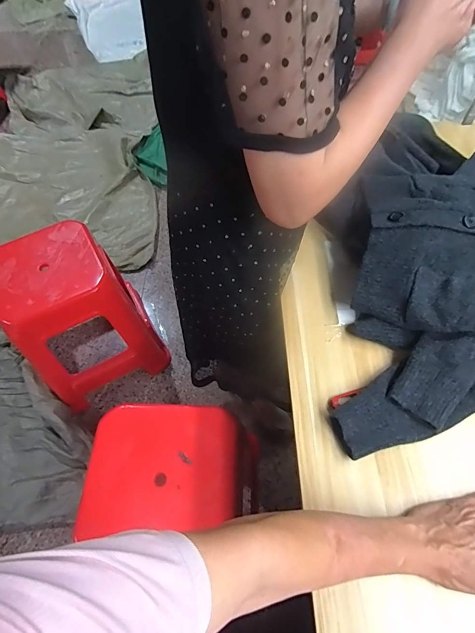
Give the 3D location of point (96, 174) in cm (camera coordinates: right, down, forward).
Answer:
(-74.3, -74.6, 184.2)

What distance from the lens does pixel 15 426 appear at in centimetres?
119.7

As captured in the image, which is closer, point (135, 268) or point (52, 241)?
point (52, 241)

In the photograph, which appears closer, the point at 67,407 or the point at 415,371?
the point at 415,371

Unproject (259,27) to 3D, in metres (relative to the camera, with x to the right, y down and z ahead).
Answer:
(0.016, -0.219, 0.270)

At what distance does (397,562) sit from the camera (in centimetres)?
37.4

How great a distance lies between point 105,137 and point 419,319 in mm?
1911

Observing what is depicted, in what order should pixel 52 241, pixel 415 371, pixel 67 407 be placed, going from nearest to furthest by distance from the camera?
pixel 415 371 → pixel 52 241 → pixel 67 407

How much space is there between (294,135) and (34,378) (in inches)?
47.64

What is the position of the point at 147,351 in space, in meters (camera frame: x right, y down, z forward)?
(-0.325, 0.127, 1.250)

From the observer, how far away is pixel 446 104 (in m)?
1.94

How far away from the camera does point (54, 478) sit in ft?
3.67

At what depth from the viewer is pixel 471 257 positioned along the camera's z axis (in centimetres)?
57.0

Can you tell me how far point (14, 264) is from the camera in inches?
37.85

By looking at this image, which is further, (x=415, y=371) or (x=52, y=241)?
(x=52, y=241)

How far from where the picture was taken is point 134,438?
0.72 metres

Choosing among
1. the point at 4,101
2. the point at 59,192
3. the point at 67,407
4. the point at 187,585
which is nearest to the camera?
the point at 187,585

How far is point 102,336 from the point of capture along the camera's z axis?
1.40 meters

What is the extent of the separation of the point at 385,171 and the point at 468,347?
0.35 m

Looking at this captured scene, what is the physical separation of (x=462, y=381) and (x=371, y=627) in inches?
13.13

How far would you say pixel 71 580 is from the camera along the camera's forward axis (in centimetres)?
21.4

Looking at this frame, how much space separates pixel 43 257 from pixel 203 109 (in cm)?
81.7

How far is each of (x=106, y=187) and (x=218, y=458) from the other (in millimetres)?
1590
